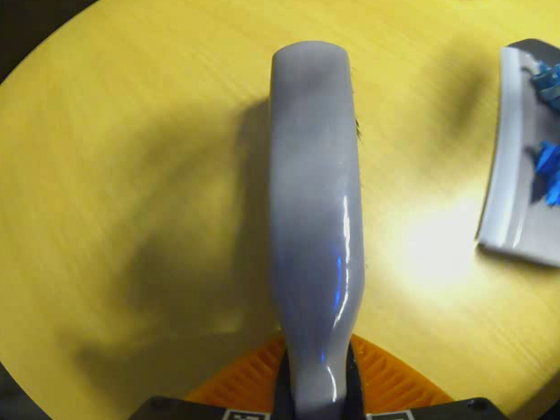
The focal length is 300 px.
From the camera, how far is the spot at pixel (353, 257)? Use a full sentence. The depth of the spot at pixel (353, 257) is 8.7 centimetres.
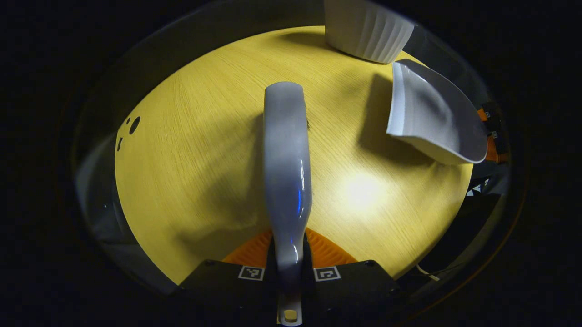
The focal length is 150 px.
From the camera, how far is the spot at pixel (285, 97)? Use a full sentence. The depth of the spot at pixel (285, 97) is 9.8 centimetres.
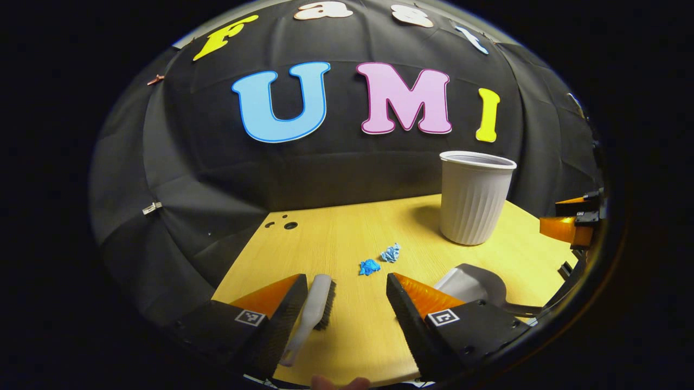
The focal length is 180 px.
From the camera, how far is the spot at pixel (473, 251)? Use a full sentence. The depth of the spot at pixel (473, 251) is 38.4 centimetres.
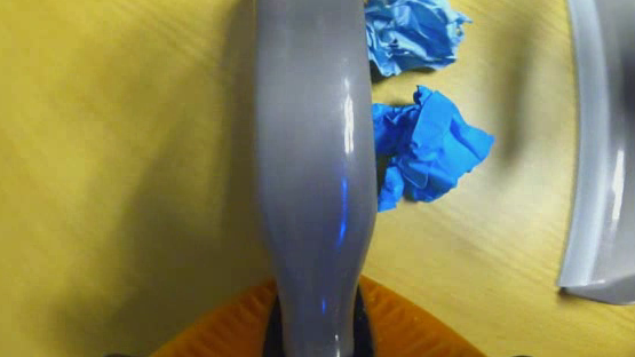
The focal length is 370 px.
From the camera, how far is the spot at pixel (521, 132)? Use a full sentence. The depth of the spot at pixel (521, 132) is 16.7 centimetres.
